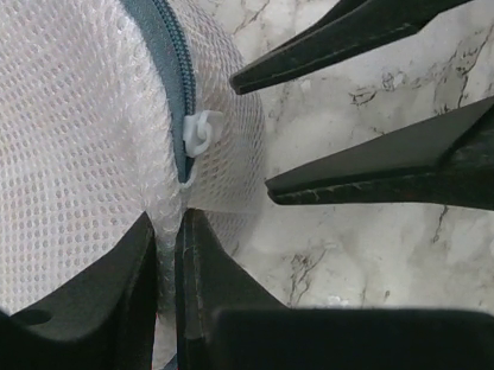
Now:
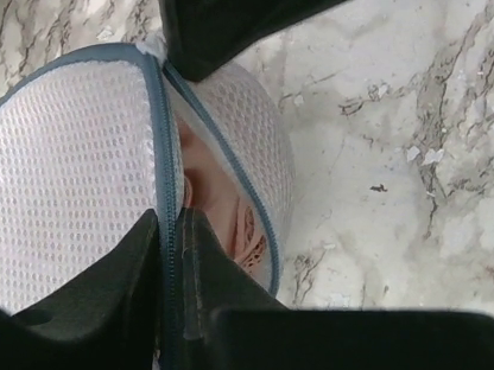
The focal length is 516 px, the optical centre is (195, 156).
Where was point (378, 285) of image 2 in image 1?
[379, 289]
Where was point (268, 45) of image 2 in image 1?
[276, 22]
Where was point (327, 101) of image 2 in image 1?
[337, 88]
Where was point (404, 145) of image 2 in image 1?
hidden
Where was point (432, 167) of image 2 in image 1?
hidden
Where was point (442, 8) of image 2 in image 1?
out of view
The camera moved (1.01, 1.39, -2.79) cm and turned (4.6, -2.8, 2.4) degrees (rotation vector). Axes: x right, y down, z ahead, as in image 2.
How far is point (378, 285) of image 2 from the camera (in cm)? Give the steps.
In image 1: (379, 289)
Lens distortion: small
Without the rotation = (379, 289) rotated by (-4.6, 2.8, -2.4) degrees = (419, 328)
Disparity in y = 328 - 285 = 43 px
Pixels from centre = 328 - 156 = 172 px
Depth = (focal length * move down - pixels from centre * move ahead) / disparity = (516 * 1.39 - 172 * (-2.79)) / 43 = (717.24 - (-479.88)) / 43 = 1197.12 / 43 = 27.8 cm
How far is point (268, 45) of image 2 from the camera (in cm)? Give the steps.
In image 1: (276, 22)
Lens distortion: small
Without the rotation = (276, 22) rotated by (-4.6, 2.8, -2.4) degrees = (296, 61)
Disparity in x = 296 - 268 = 28 px
Pixels from centre = 296 - 195 = 101 px
Depth = (focal length * move right - pixels from centre * move ahead) / disparity = (516 * 1.01 - 101 * (-2.79)) / 28 = (521.16 - (-281.79)) / 28 = 802.95 / 28 = 28.7 cm
